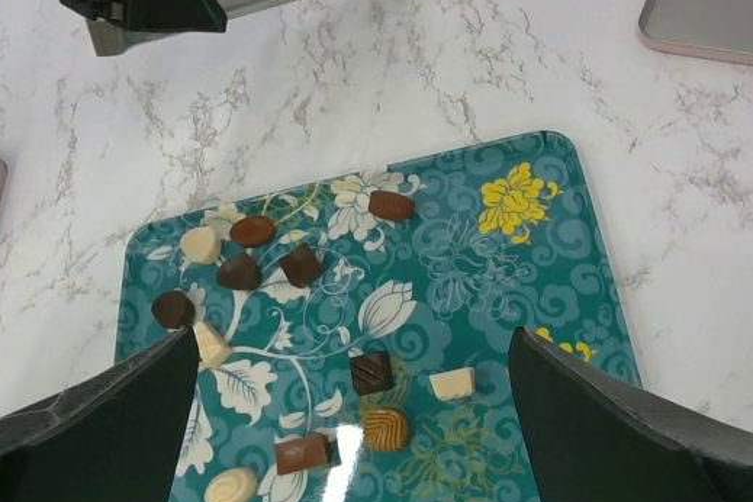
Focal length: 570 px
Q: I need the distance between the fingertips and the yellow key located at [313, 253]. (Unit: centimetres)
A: not in the image
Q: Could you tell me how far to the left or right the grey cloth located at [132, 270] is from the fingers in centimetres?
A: not found
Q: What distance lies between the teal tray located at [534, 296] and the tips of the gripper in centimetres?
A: 26.3 centimeters
